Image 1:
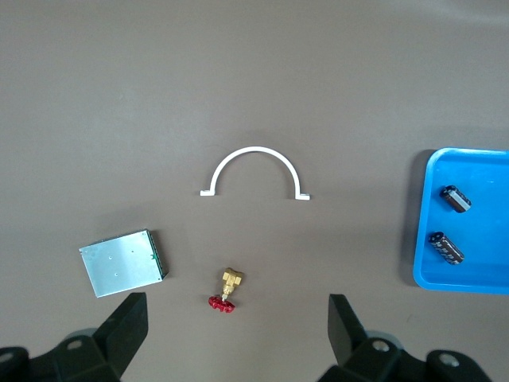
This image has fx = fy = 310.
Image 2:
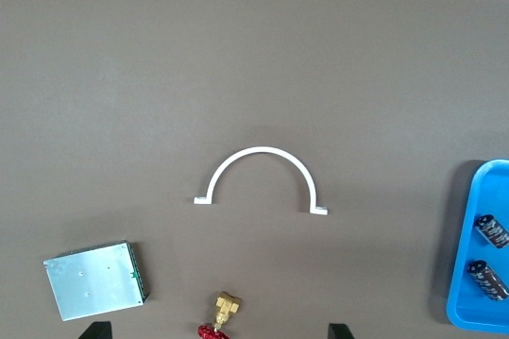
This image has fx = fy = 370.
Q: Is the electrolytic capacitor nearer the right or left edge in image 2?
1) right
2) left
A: 1
